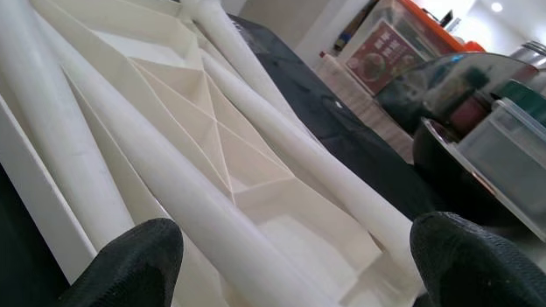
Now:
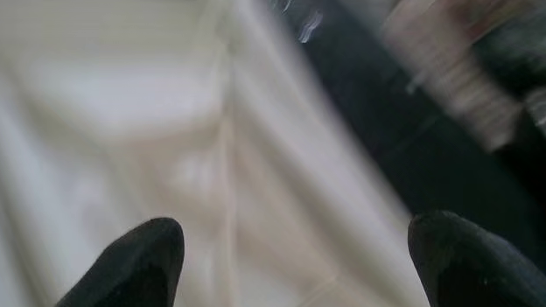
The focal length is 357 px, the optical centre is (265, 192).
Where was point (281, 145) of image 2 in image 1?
[225, 111]
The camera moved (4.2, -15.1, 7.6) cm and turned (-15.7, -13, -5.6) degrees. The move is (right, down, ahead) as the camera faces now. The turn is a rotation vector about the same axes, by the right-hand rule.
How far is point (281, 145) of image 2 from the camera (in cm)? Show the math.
Same point in image 1: (225, 111)
Lens distortion: small
Corrected for the turn = (225, 111) rotated by (15.7, 13, 5.6) degrees = (321, -2)
Disparity in y = -2 - 145 = -147 px
Pixels from centre = -2 - 192 = -194 px
Depth = (focal length * move down - pixels from centre * move ahead) / disparity = (357 * (-15.1) - (-194) * 7.6) / (-147) = (-5390.7 - (-1474.4)) / (-147) = -3916.3 / (-147) = 26.6 cm
